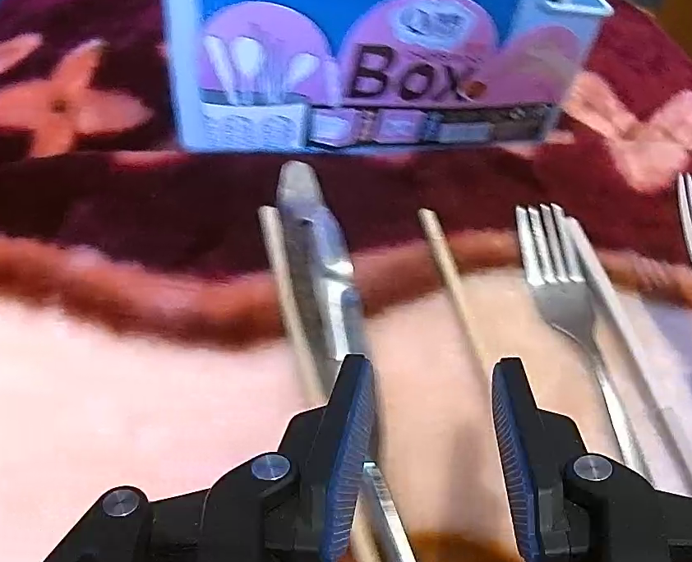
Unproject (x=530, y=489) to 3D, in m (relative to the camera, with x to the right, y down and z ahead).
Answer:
(0.028, 0.034, 0.074)

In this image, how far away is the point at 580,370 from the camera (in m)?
0.160

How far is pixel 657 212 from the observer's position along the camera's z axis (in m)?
0.211

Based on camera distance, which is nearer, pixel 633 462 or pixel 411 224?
pixel 633 462

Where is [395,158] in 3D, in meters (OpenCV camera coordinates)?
(0.021, -0.053, 0.213)

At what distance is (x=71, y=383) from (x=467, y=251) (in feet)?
0.484

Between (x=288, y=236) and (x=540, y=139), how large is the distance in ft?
0.475

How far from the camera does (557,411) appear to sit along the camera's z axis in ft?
0.496

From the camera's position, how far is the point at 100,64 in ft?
0.789

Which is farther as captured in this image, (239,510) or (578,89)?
(578,89)

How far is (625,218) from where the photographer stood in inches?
8.09

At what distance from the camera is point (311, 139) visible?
8.20 inches

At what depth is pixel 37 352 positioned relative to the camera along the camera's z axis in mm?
147

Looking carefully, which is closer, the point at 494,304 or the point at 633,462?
the point at 633,462

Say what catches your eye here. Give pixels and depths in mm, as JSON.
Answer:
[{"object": "blue utensil box", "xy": [367, 6], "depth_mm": 157}, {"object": "metal fork", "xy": [560, 278], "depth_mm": 180}, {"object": "white chopstick", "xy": [622, 327], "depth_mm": 167}, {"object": "metal knife", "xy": [322, 269], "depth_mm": 171}, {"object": "wooden chopstick", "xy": [449, 278], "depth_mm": 175}]

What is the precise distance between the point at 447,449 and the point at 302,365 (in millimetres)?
50

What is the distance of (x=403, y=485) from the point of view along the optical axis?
0.136 metres

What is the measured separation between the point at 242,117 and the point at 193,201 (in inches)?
1.56
